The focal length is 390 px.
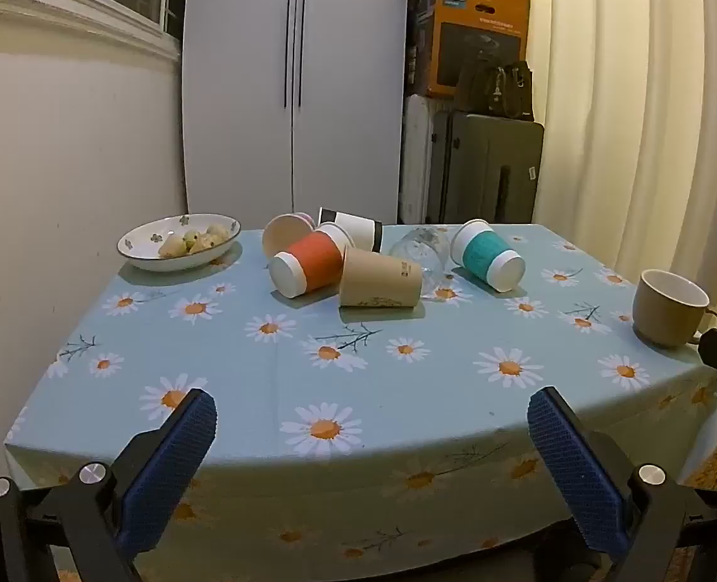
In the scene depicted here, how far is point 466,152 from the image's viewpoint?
1323mm

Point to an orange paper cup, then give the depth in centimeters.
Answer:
(308, 264), 44.9 centimeters

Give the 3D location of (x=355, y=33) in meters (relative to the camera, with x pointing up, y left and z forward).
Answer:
(1.142, 0.026, 1.470)

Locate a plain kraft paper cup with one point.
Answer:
[381, 280]

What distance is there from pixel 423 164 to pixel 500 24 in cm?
72.3

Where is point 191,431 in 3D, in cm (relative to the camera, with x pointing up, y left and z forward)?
(-3.7, 4.4, 9.2)

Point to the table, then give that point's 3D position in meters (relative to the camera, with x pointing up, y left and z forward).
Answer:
(436, 431), at (-0.108, -0.060, 0.285)

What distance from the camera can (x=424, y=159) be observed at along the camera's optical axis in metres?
1.606

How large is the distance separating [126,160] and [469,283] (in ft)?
3.696

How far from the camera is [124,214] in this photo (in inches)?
42.05

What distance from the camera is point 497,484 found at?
317 mm

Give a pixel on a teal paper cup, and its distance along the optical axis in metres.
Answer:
(487,255), 0.486 metres

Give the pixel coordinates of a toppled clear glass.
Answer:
(424, 248)

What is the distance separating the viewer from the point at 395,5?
56.14 inches

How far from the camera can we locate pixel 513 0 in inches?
47.26

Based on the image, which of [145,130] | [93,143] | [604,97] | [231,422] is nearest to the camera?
[231,422]

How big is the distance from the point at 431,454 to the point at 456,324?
0.588 feet

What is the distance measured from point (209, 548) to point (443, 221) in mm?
1423

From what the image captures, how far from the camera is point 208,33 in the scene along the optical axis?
4.444 feet

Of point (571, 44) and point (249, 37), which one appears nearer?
point (571, 44)

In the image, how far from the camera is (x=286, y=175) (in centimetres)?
172.6

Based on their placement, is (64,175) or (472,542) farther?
(64,175)
